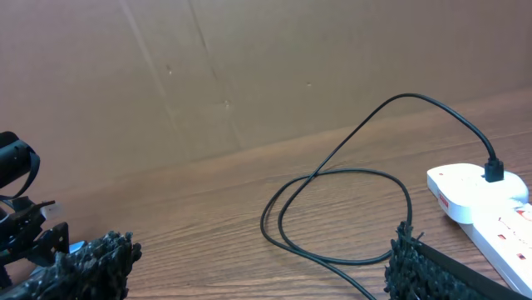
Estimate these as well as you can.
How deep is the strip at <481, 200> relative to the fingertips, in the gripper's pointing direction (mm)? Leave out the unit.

145

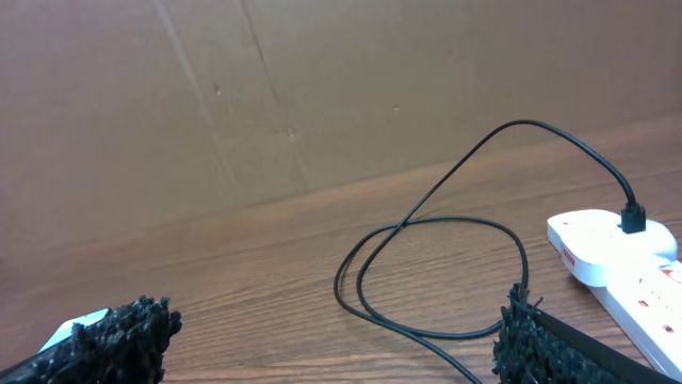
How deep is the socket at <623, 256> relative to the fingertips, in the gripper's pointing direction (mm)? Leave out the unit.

144

